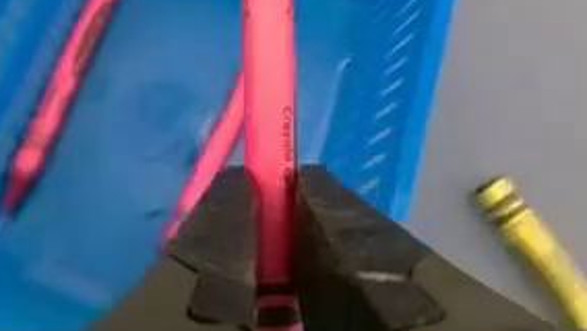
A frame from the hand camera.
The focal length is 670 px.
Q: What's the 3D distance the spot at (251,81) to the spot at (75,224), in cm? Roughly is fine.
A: 11
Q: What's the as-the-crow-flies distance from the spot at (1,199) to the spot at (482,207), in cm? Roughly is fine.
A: 14
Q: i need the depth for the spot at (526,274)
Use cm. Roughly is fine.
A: 21
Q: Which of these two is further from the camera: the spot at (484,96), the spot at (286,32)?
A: spot at (484,96)
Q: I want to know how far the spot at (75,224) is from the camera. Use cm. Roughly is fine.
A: 19
